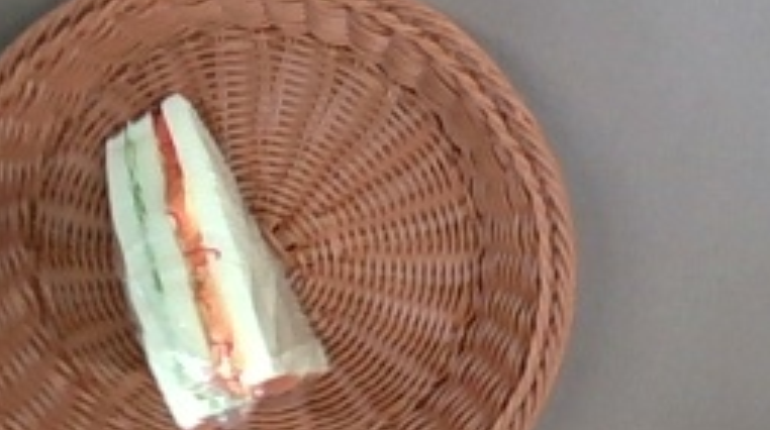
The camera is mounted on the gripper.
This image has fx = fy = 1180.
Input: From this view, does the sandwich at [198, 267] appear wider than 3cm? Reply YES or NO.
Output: YES
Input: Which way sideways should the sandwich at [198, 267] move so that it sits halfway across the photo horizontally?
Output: Right
